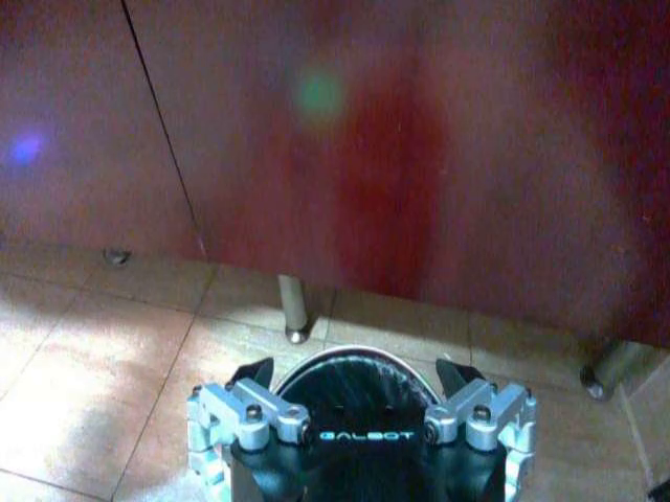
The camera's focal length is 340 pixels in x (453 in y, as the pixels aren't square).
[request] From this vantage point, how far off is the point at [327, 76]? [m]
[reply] 0.367 m
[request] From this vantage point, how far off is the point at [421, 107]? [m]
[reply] 0.365 m
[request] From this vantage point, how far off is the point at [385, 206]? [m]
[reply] 0.446 m
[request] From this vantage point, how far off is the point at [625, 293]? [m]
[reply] 0.447 m
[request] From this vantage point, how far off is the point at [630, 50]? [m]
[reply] 0.300 m
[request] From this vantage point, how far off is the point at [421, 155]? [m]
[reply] 0.395 m
